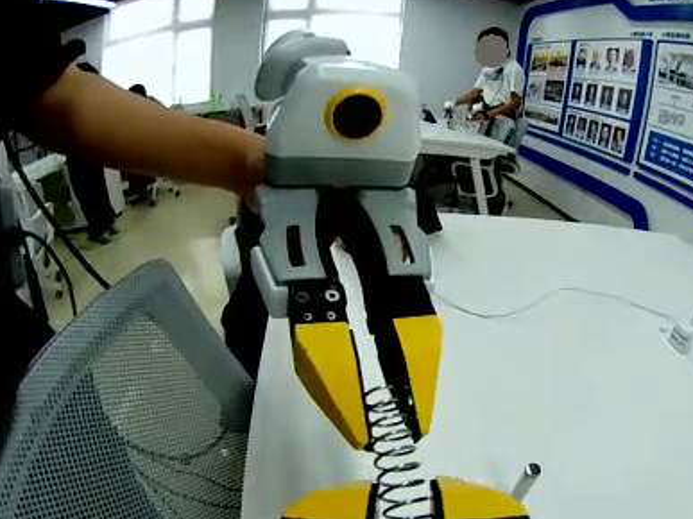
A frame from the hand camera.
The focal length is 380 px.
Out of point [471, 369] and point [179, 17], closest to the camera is point [471, 369].
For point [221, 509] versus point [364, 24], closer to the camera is point [221, 509].
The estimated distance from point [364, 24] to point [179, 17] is two hundred thirty-four centimetres.
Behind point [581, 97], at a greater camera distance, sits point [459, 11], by ninety-seven centimetres.
